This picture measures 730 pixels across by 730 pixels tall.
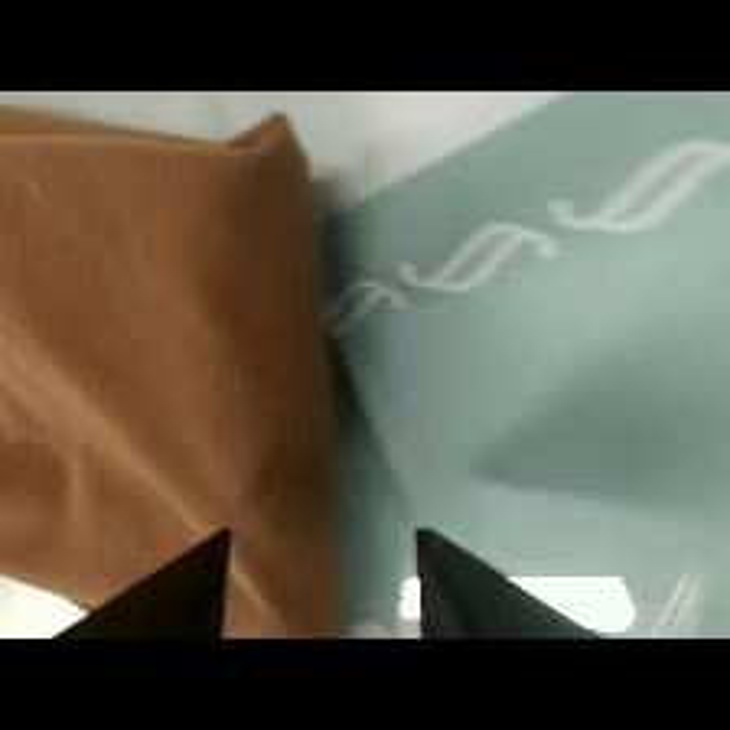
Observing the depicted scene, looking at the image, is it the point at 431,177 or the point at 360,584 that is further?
the point at 360,584

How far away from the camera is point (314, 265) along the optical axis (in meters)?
0.176

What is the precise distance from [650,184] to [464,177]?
35 millimetres

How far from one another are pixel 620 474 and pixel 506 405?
2.7 cm

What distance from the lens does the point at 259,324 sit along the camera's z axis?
0.175 metres

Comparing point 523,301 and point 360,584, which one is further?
point 360,584

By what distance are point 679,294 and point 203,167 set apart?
0.102m

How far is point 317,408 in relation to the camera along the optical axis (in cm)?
18.6

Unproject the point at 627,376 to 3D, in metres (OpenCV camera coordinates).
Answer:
(0.058, -0.005, 0.139)

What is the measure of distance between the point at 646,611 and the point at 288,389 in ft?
0.304

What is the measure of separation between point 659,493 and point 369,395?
6.9 cm

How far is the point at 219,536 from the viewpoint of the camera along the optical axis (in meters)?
0.187

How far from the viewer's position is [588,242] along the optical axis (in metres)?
0.134

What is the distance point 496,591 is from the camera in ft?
0.500

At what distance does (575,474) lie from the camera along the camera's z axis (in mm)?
155

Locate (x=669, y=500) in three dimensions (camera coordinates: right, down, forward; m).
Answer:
(0.068, 0.018, 0.144)

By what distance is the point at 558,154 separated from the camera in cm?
13.1

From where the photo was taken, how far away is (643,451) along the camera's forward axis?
143 mm

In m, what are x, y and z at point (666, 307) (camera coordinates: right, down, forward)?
(0.061, -0.017, 0.130)
